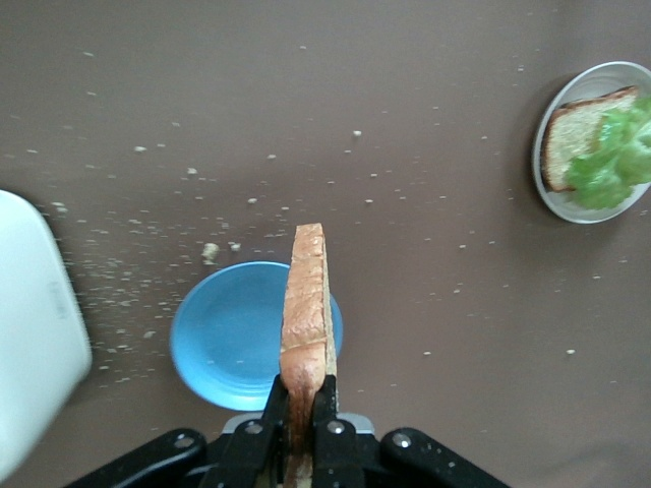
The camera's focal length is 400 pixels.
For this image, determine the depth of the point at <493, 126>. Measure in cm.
48.1 centimetres or so.
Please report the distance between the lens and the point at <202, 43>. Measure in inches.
The depth is 15.3 inches.
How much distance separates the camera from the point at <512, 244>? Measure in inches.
21.1 inches or so.
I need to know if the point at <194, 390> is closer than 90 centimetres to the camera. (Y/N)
Y.
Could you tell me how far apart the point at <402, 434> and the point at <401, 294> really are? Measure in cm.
approx 41.8 centimetres
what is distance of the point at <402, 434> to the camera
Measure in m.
Somewhere near 0.109 metres.
